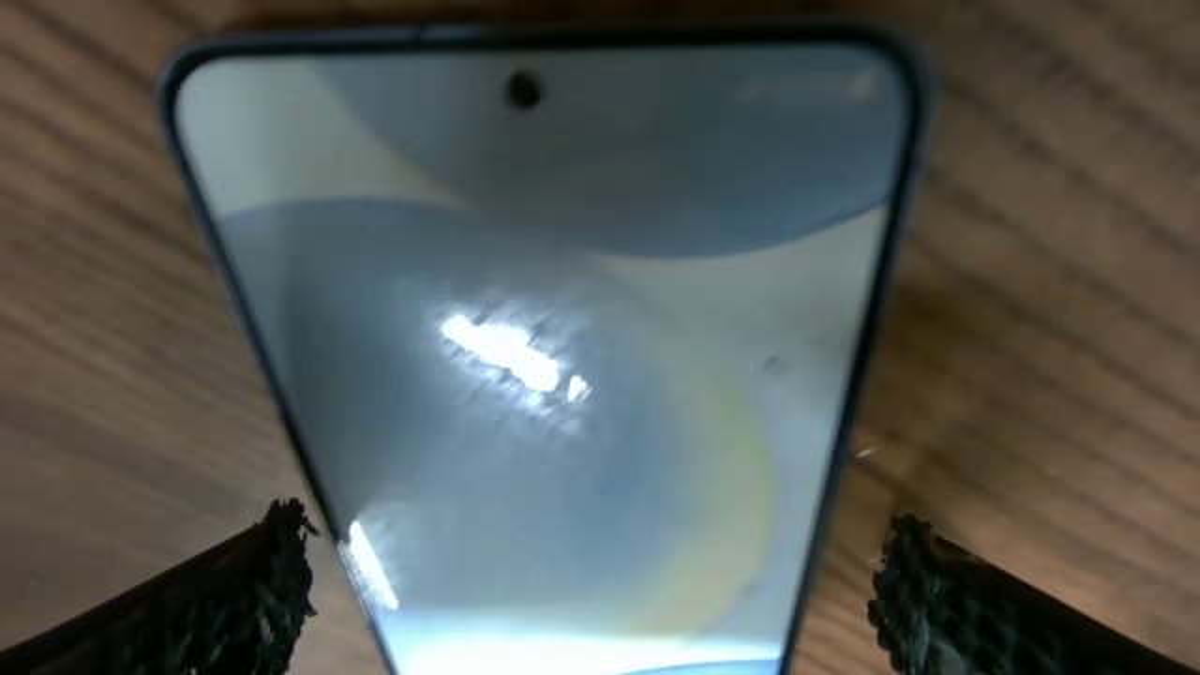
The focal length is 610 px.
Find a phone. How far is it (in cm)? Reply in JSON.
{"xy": [552, 225], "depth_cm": 6.7}
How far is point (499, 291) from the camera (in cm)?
7.1
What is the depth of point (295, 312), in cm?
7.5
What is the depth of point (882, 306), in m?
0.078
